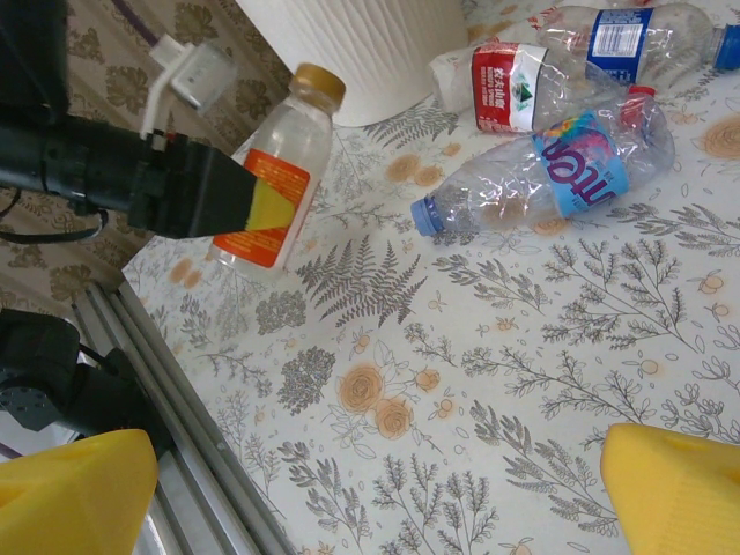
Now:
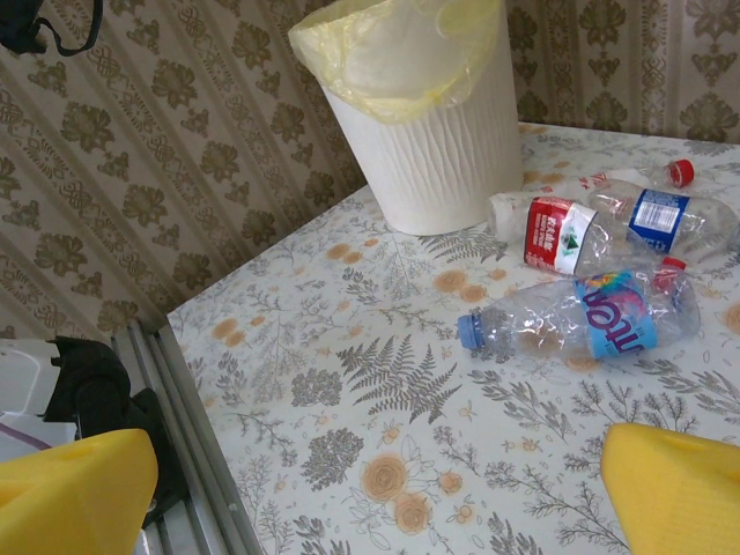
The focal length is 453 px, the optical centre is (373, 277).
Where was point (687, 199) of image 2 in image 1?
[650, 11]
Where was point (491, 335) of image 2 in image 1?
[451, 217]
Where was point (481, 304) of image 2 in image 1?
[438, 185]
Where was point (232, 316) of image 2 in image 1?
[186, 256]
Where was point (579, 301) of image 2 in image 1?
[539, 157]
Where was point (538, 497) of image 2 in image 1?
[518, 376]
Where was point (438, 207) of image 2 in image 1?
[376, 88]
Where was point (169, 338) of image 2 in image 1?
[129, 293]
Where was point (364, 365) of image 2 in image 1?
[325, 278]
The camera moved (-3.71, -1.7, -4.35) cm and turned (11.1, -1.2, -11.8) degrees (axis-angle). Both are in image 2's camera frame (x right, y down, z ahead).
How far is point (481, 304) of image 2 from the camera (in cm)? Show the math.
Match in image 1: (438, 185)
Lens distortion: small
Corrected for the turn = (438, 185) rotated by (-11.1, 1.2, 11.8) degrees = (455, 289)
Shift in x = 455 - 481 = -26 px
Pixels from centre = 455 - 373 = 82 px
Depth = (focal length * move right - pixels from centre * move ahead) / shift = (453 * (-3.71) - 82 * (-4.35)) / (-26) = (-1680.63 - (-356.7)) / (-26) = -1323.93 / (-26) = 50.9 cm
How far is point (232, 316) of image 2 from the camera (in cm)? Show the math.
Match in image 1: (186, 256)
Lens distortion: small
Corrected for the turn = (186, 256) rotated by (-11.1, 1.2, 11.8) degrees = (196, 307)
Shift in x = 196 - 232 = -36 px
Pixels from centre = 196 - 373 = -177 px
Depth = (focal length * move right - pixels from centre * move ahead) / shift = (453 * (-3.71) - (-177) * (-4.35)) / (-36) = (-1680.63 - 769.95) / (-36) = -2450.58 / (-36) = 68.1 cm
